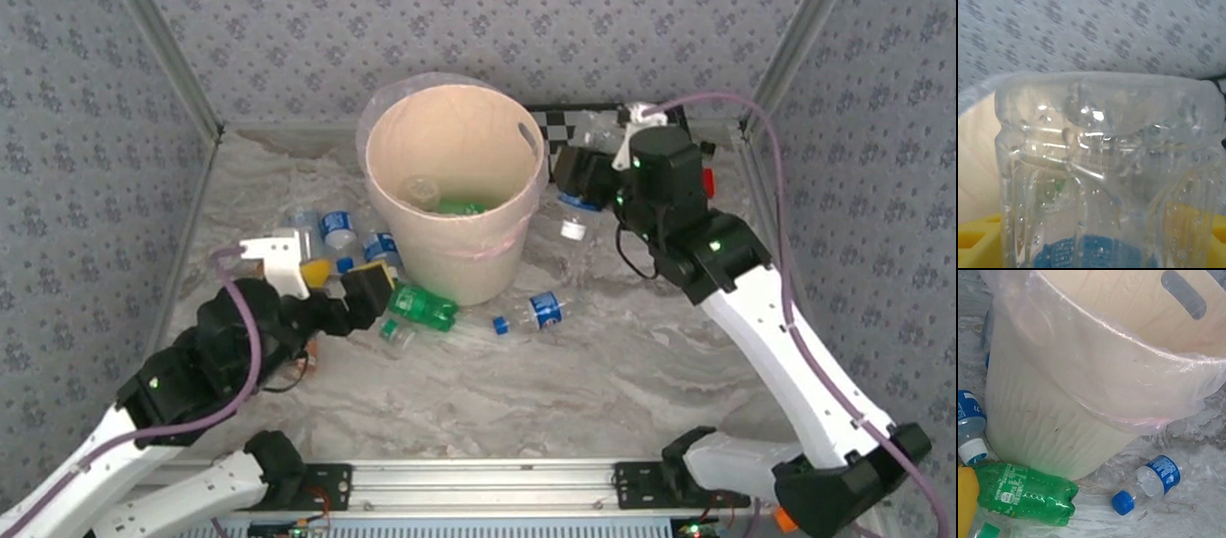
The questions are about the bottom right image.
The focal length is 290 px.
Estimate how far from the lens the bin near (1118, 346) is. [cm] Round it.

20 cm.

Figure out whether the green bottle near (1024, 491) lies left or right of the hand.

Left.

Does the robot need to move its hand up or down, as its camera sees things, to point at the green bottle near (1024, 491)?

Down.

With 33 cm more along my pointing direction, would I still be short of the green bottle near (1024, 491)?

No.

